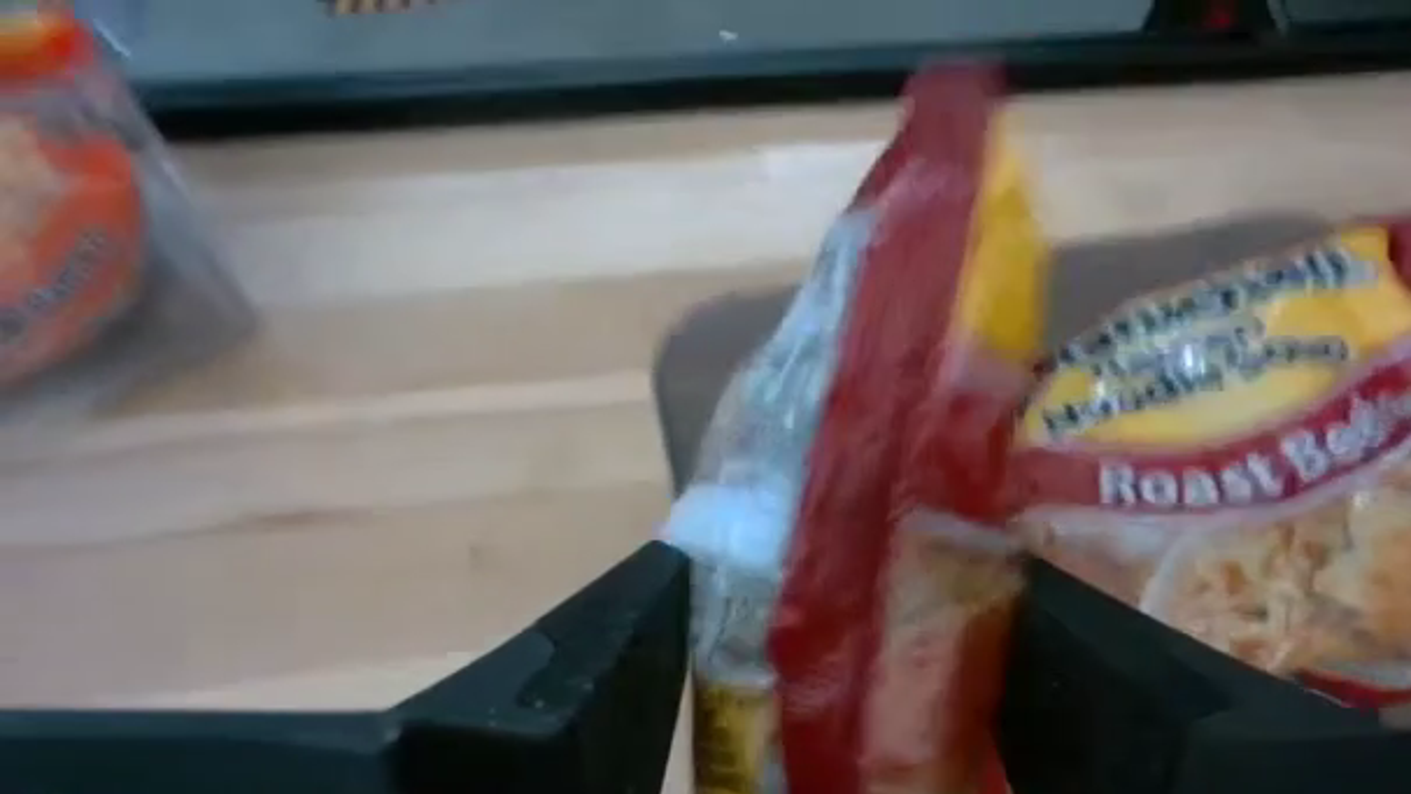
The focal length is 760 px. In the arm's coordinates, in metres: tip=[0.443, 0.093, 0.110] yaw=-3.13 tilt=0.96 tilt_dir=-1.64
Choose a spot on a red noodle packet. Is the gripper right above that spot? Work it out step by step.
Red noodle packet: at (864, 443)
Spot straight below the gripper: (821, 557)
Offset right in the image ≈ -0.001 m
Offset up in the image ≈ 0.000 m
Image right, in the arm's axes = (cos(yaw), sin(yaw)) = (cos(-3.13), sin(-3.13)) = (-1.000, -0.012)
Image up, in the arm's axes = (-sin(yaw), cos(yaw)) = (0.012, -1.000)
Move = offset right * image right + offset up * image up = -0.001 * (-1.000, -0.012) + 0.000 * (0.012, -1.000) = (0.001, 0.000) m
Goal = tip + move = (0.443, 0.093) + (0.001, 0.000) = (0.444, 0.093) m
Distance to move = sqrt(0.001^2 + 0.000^2) = 0.001 m
Lined up (within 0.02 m)? 0.001 < 0.02, so yes
